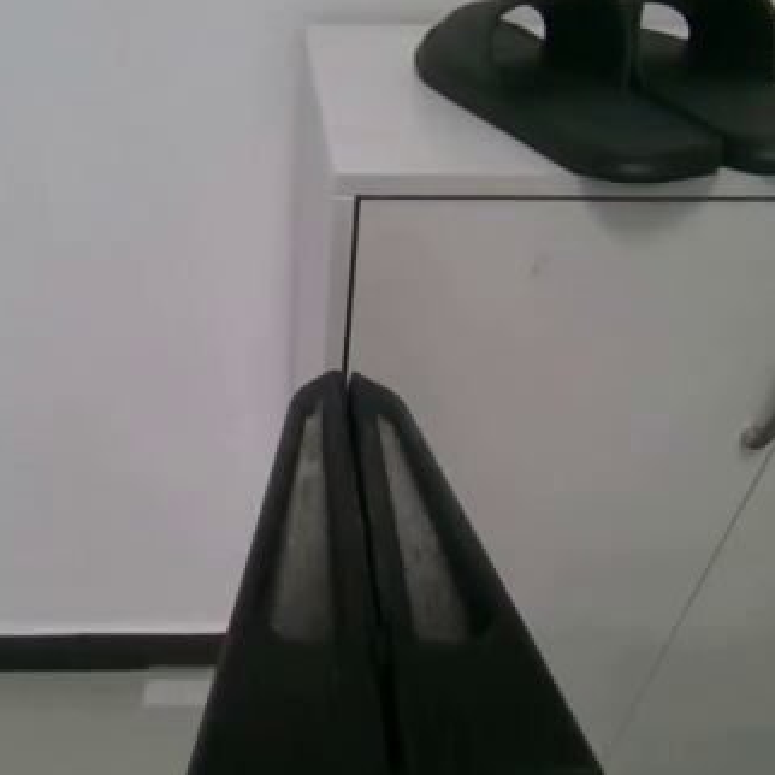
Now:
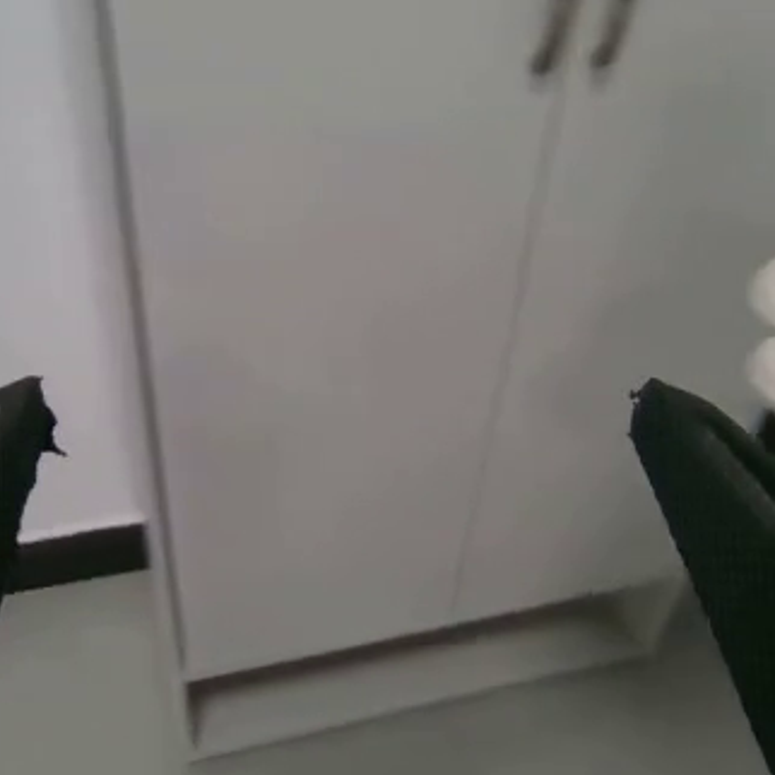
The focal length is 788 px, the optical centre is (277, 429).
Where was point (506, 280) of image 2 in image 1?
[681, 584]
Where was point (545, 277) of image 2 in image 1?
[719, 584]
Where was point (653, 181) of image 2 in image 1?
out of view
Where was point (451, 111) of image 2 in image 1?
[659, 473]
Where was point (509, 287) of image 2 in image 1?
[682, 589]
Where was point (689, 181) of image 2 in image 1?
out of view
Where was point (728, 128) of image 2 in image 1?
out of view
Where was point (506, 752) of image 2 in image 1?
out of view
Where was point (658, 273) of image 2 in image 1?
out of view
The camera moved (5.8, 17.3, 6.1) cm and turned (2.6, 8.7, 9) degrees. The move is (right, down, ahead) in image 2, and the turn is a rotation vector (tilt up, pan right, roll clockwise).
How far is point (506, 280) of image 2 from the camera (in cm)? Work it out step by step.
Same point in image 1: (681, 584)
Lens distortion: small
Without the rotation = (681, 584) rotated by (-2.6, -8.7, -9) degrees = (563, 557)
Parallax in y = 557 − 280 = 277 px
Pixels from centre = 557 − 429 = 128 px
Depth = (focal length × move down − pixels from centre × move ahead) ÷ parallax = (788 × 17.3 − 128 × 6.1) ÷ 277 = (13632.4 − 780.8) ÷ 277 = 12851.6 ÷ 277 = 46.4 cm
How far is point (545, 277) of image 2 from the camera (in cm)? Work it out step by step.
Same point in image 1: (719, 584)
Lens distortion: small
Without the rotation = (719, 584) rotated by (-2.6, -8.7, -9) degrees = (596, 551)
Parallax in y = 551 − 277 = 274 px
Pixels from centre = 551 − 429 = 122 px
Depth = (focal length × move down − pixels from centre × move ahead) ÷ parallax = (788 × 17.3 − 122 × 6.1) ÷ 274 = (13632.4 − 744.2) ÷ 274 = 12888.2 ÷ 274 = 47.0 cm
